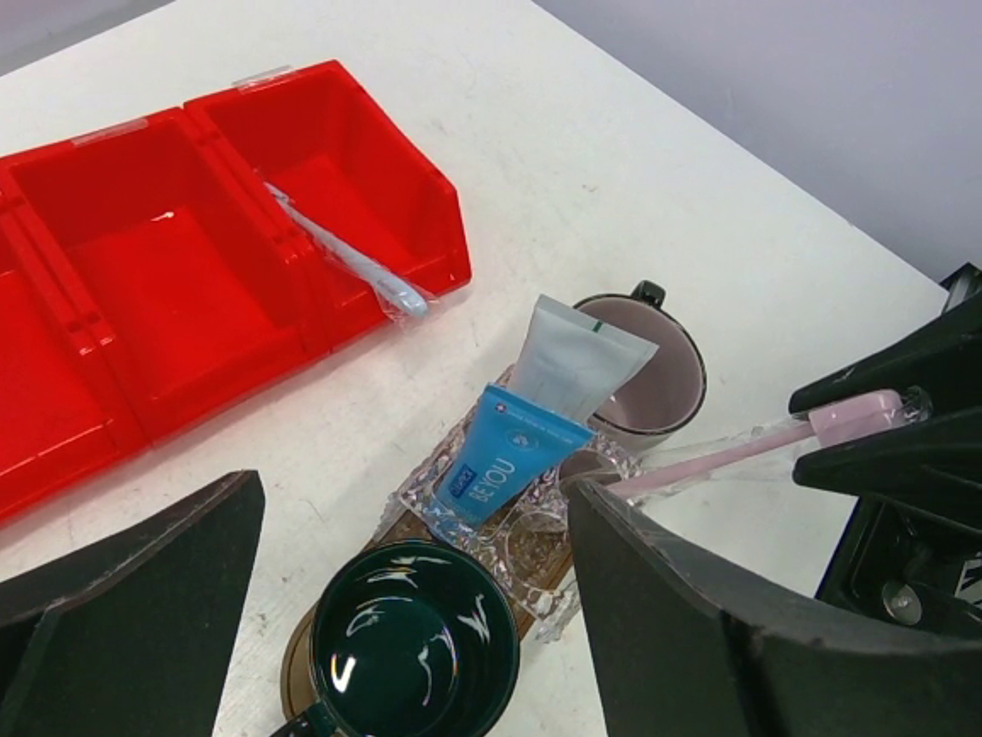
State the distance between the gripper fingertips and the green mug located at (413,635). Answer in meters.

Approx. 0.215 metres

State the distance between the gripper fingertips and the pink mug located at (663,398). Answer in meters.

Approx. 0.285 metres

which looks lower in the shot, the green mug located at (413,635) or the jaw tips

The green mug located at (413,635)

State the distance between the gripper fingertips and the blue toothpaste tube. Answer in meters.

Approx. 0.130 metres

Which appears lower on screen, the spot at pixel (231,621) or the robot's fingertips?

The spot at pixel (231,621)

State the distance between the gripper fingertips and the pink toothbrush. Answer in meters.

Approx. 0.179 metres

